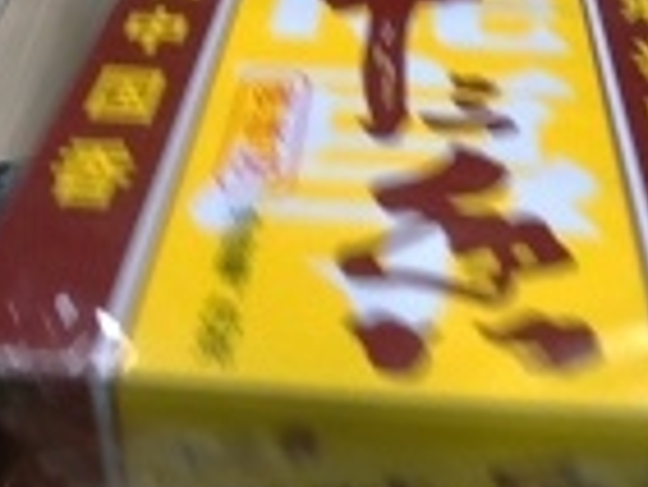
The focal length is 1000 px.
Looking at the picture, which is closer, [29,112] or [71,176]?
[71,176]

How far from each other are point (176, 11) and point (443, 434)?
55 mm

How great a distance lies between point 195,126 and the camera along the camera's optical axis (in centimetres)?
8.9

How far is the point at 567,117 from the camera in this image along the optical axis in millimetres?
88

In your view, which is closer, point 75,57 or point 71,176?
point 71,176

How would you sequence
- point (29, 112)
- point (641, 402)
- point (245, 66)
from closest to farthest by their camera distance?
point (641, 402) → point (245, 66) → point (29, 112)

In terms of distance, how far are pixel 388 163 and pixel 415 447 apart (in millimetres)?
25

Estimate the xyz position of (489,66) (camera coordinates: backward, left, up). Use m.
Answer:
(-0.094, -0.016, 0.017)

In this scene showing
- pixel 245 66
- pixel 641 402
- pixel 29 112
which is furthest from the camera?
pixel 29 112

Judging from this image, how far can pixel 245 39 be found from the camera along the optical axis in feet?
0.323

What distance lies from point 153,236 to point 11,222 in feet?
0.038

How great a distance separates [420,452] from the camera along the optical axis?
0.232ft

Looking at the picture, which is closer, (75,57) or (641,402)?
(641,402)

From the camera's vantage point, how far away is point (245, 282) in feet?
0.249

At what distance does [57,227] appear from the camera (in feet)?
0.265

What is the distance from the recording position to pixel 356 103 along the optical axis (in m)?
0.091

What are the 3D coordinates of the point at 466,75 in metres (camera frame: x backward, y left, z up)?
(-0.093, -0.014, 0.016)

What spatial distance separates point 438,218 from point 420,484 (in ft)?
0.068

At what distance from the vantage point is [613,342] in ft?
0.231

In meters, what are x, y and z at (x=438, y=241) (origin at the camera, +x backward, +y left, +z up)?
(-0.078, -0.009, 0.000)

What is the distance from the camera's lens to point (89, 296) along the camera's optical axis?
7.6 cm

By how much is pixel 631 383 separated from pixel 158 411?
0.033m
